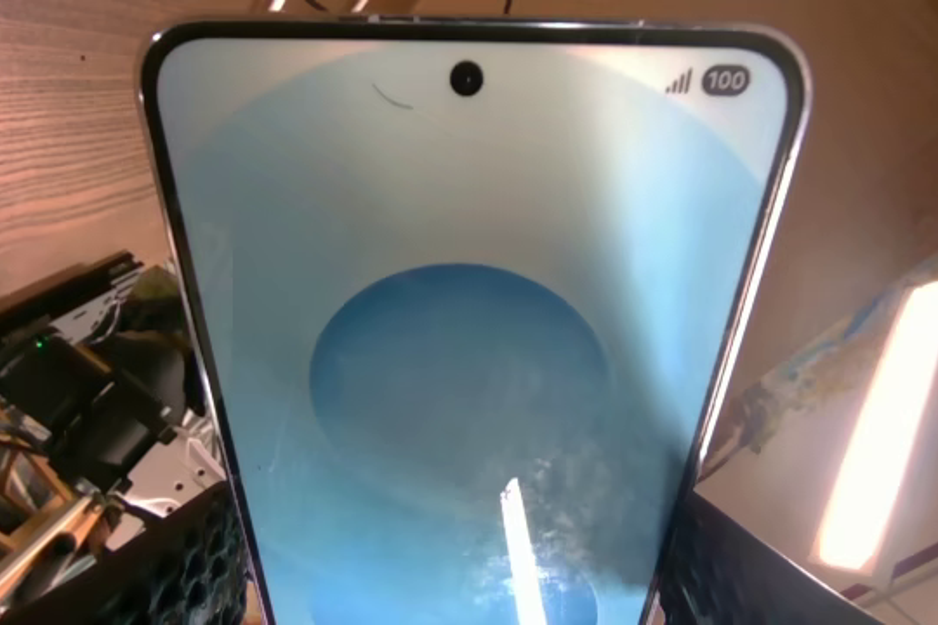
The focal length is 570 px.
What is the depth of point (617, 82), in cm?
6.4
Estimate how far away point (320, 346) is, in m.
0.079
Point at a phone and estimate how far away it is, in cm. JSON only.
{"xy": [473, 197], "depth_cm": 7.0}
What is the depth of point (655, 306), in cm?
7.5
